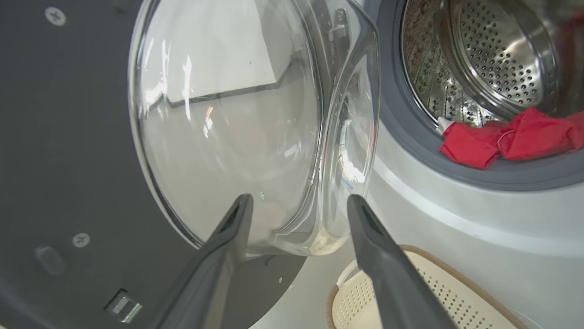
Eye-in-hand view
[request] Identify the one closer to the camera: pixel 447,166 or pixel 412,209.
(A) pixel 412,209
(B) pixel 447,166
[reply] B
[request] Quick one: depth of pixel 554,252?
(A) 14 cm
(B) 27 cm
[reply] B
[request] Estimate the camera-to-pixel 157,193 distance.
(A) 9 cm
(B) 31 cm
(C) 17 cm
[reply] C
